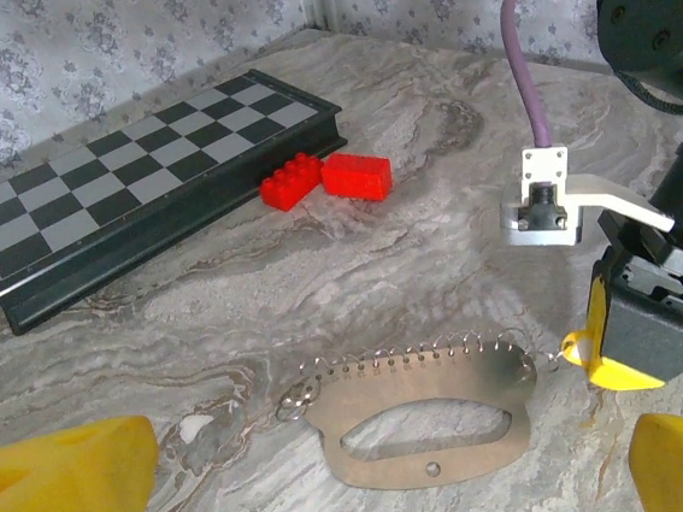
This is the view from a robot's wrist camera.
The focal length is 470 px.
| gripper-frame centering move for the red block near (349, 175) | 37 millimeters to the left, 41 millimeters down |
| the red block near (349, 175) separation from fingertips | 366 millimeters |
